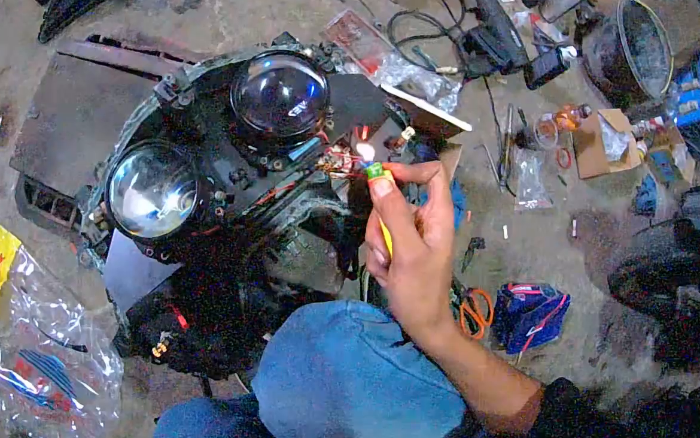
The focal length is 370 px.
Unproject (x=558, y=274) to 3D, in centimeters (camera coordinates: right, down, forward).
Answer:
(51.2, 14.7, 79.2)

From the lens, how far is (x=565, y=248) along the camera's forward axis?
798 millimetres

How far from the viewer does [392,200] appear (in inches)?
10.89

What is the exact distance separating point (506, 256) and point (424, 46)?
0.489m

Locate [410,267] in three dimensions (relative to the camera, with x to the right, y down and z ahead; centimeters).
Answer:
(4.4, 3.5, 26.3)

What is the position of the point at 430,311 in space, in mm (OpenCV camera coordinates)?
(63, 72, 274)

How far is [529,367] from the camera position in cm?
76.2

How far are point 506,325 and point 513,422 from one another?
0.425m

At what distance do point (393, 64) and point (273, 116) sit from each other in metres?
0.520

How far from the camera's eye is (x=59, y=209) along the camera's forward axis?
1.055 feet

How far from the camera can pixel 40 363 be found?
0.479 metres

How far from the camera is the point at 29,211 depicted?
0.321 m

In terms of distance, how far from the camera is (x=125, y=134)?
0.740 feet

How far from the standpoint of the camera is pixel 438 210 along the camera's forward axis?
28.7 cm

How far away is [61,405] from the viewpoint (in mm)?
491

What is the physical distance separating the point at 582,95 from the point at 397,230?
86.3 centimetres
